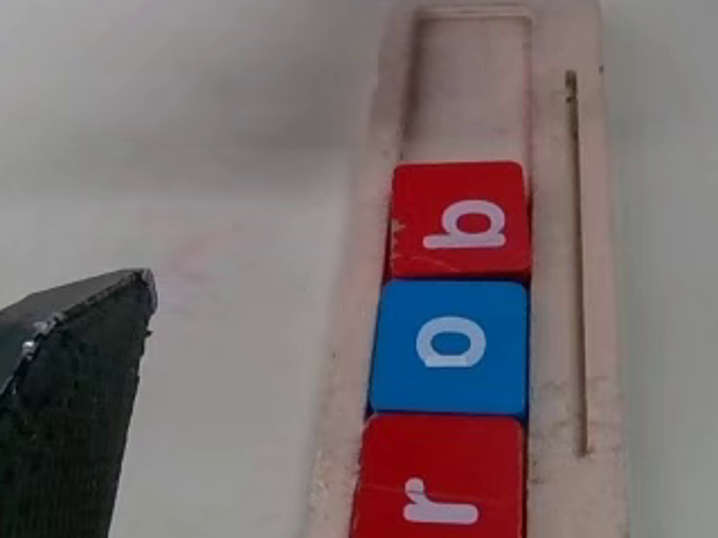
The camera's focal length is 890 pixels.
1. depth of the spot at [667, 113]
approx. 21.8 cm
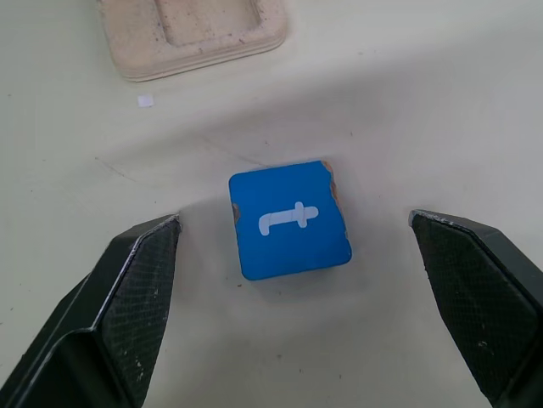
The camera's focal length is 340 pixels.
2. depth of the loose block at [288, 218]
approx. 9.5 cm
